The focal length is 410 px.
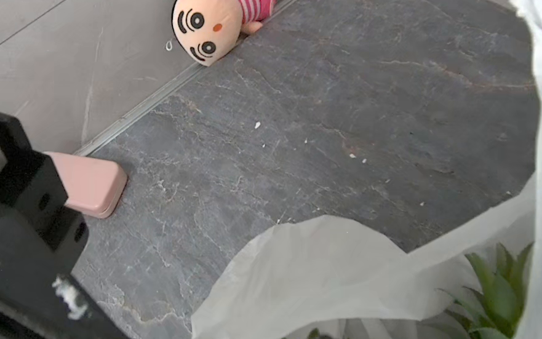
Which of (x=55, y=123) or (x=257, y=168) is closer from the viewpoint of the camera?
(x=257, y=168)

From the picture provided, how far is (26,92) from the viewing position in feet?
1.851

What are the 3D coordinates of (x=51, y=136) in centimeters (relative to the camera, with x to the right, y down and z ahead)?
(-36.1, -4.9, 63.3)

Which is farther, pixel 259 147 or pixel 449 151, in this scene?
pixel 259 147

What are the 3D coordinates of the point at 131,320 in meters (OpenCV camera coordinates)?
(-0.159, 0.157, 0.469)

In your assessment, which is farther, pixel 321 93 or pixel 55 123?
pixel 55 123

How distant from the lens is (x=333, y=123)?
20.79 inches

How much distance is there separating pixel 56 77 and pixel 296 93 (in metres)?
0.359

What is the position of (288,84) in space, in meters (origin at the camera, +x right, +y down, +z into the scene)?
(0.021, -0.112, 0.577)

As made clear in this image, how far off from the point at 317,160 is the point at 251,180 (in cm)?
8.2

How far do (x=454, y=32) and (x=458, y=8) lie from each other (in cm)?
4.1

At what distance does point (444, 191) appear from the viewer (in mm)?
455

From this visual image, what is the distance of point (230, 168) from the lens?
0.536m

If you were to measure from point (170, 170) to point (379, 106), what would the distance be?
0.281m

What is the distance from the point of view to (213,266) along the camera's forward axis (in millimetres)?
478

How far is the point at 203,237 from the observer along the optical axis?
0.497 metres

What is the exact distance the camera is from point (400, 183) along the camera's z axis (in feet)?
1.542

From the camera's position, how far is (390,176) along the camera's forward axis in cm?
47.6

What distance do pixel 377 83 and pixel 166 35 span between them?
337 mm

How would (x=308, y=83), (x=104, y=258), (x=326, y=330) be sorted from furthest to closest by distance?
(x=308, y=83) → (x=104, y=258) → (x=326, y=330)

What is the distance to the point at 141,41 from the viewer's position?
62.1 cm

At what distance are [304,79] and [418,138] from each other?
0.167 m

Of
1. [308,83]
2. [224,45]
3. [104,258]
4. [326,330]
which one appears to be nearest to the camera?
[326,330]
